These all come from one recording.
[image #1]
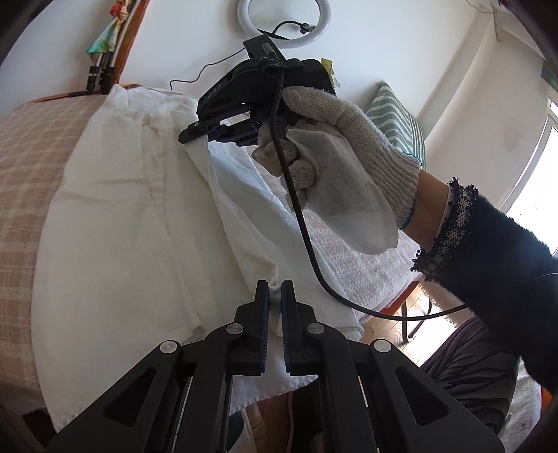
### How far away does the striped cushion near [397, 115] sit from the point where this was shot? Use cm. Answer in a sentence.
The striped cushion near [397, 115] sits about 70.6 cm away.

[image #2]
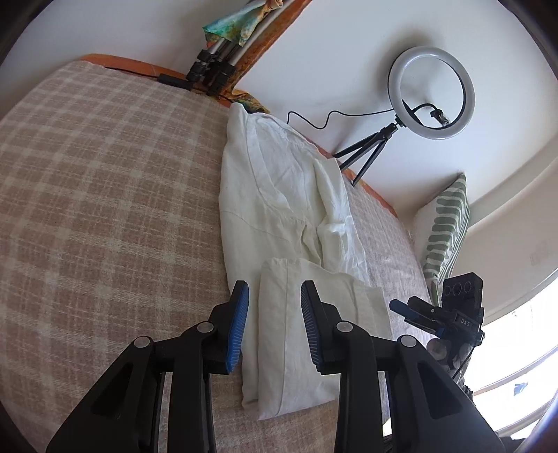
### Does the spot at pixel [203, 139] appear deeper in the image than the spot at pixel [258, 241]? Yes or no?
Yes

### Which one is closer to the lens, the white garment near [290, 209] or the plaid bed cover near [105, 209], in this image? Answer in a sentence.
The plaid bed cover is nearer.

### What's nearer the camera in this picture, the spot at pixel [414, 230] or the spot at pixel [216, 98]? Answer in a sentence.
It looks like the spot at pixel [216, 98] is nearer.

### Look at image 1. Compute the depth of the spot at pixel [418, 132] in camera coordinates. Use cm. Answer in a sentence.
I'd say 88.4 cm.

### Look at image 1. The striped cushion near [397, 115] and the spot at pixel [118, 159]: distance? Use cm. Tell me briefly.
Around 96.7 cm, point to point.

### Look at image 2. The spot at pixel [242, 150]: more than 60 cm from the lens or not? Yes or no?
No

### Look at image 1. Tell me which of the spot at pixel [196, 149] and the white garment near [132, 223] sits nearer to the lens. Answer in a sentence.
It's the white garment near [132, 223].

